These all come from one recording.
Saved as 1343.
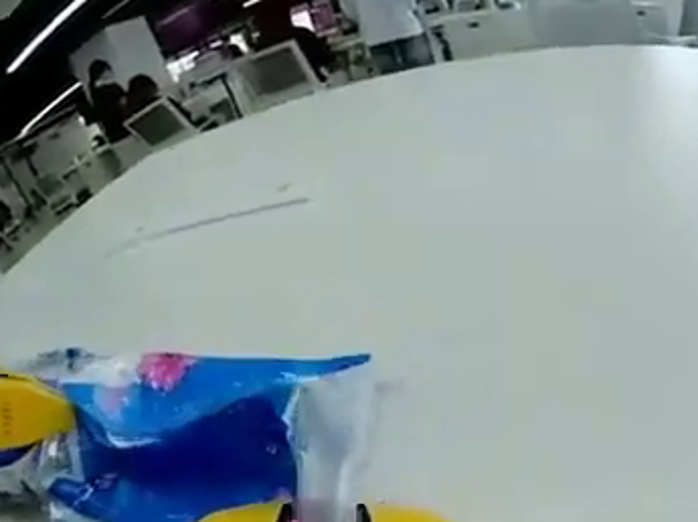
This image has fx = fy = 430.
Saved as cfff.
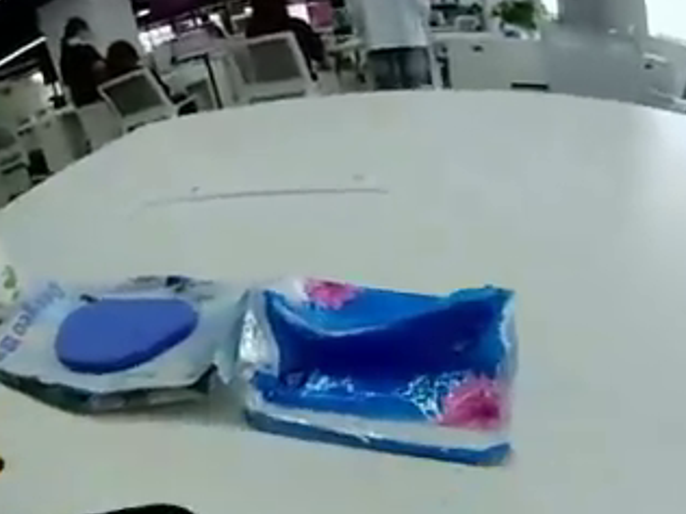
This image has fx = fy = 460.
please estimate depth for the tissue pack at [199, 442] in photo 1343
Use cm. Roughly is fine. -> 13 centimetres
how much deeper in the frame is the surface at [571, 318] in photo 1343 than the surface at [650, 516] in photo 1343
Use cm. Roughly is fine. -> 8 centimetres
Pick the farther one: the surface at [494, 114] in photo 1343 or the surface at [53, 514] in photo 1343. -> the surface at [494, 114] in photo 1343
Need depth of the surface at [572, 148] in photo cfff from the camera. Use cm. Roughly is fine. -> 54 centimetres
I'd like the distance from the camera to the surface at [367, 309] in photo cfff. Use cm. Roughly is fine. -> 26 centimetres
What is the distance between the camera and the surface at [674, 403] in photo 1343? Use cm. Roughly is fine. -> 11 centimetres
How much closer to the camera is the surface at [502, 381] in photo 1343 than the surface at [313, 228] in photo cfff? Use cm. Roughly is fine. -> 25 centimetres
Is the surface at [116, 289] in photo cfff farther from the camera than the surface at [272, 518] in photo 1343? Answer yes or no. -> yes
